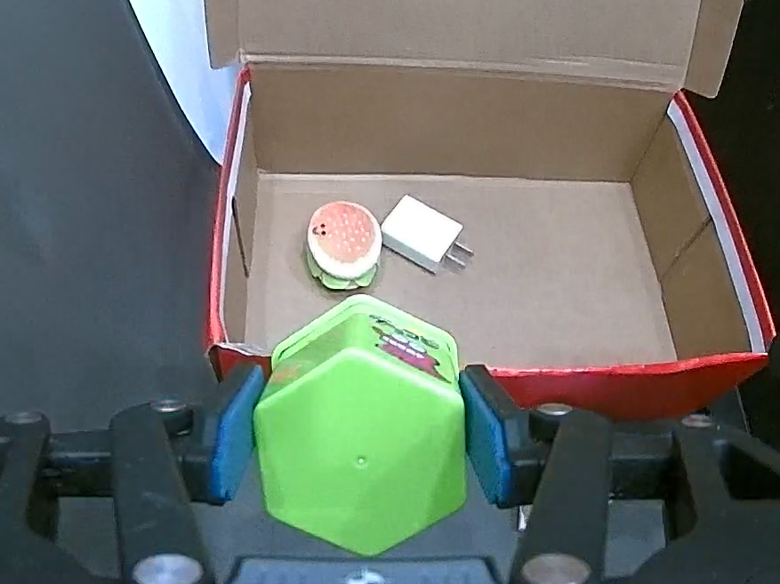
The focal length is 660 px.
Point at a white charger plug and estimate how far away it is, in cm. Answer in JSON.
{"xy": [423, 234], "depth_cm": 42.2}
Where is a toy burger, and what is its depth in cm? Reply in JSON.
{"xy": [341, 245], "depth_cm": 39.6}
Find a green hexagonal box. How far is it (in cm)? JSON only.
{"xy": [361, 445], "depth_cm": 12.3}
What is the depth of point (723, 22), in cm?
31.6
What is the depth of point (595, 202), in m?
0.469
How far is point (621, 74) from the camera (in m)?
0.371
